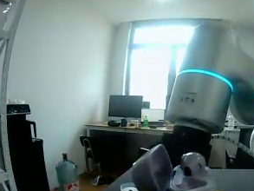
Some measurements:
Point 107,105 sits 329 centimetres from the camera.
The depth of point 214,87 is 24 centimetres.
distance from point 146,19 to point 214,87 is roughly 313 centimetres
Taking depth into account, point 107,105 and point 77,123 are 86 centimetres apart.
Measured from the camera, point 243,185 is 43 centimetres away.
